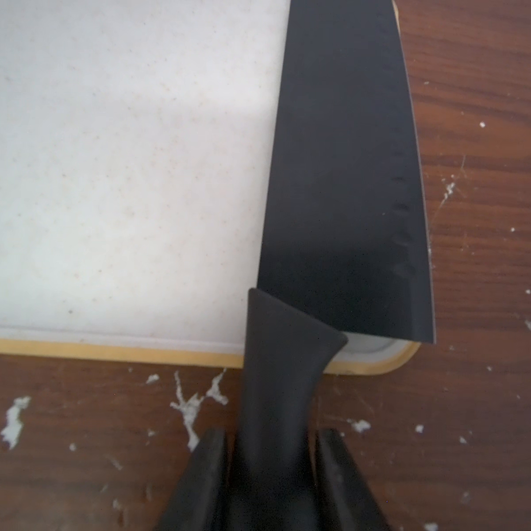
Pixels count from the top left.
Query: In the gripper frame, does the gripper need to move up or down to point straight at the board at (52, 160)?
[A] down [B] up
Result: B
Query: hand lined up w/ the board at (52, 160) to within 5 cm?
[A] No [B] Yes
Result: A
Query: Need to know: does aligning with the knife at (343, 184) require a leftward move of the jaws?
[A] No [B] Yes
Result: A
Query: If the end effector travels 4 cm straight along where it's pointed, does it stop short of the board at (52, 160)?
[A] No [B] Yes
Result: B
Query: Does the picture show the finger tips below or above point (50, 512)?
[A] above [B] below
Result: A
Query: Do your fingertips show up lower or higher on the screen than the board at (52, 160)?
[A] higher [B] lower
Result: B
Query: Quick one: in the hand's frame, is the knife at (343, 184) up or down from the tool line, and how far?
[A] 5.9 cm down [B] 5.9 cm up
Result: B
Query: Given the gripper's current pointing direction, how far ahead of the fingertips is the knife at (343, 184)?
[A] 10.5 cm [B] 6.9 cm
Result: B
